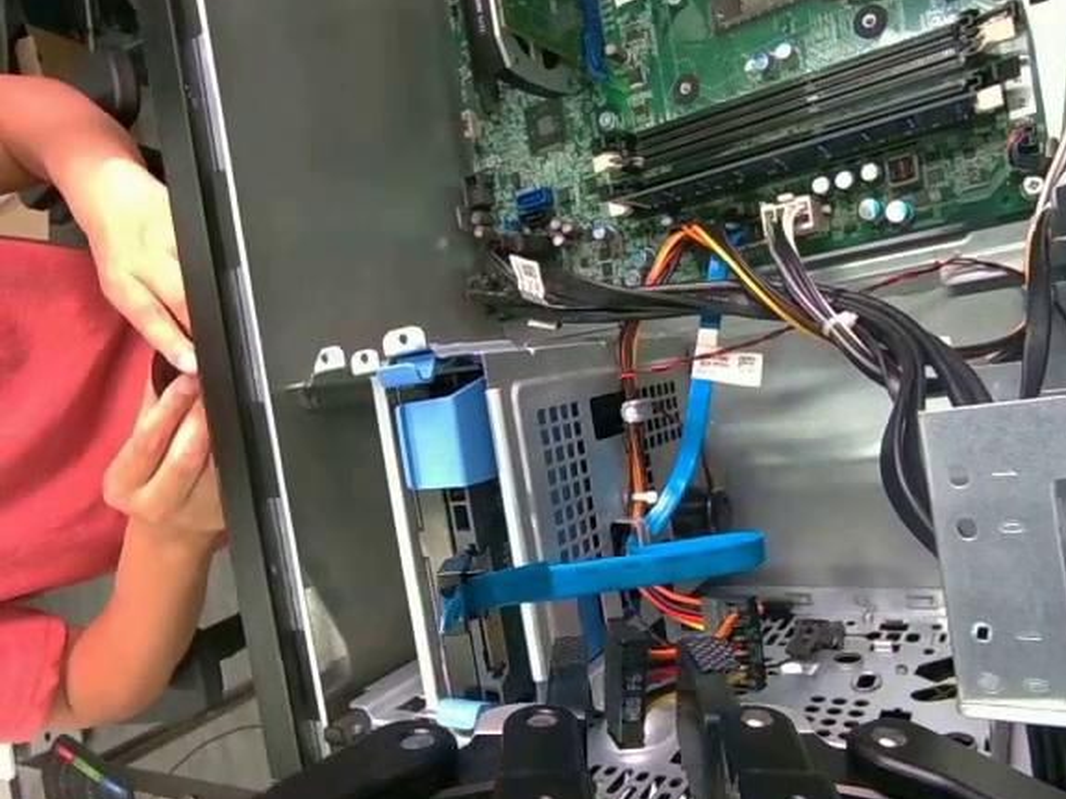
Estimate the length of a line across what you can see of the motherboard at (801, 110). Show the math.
True size ≈ 25.2 cm
Edges: (465, 110), (1039, 110)
Size in pixels = 1039 − 465 = 574 px
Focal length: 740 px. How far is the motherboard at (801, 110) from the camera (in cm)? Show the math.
Depth = focal length × true size / size in pixels = 740 × 25.2 / 574 = 32.5 cm
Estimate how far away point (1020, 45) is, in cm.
24.4
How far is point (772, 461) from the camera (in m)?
0.326
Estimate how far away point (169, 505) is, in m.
0.479
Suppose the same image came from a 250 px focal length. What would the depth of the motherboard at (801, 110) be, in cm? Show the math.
Depth = focal length × true size / size in pixels = 250 × 25.2 / 574 = 11.0 cm
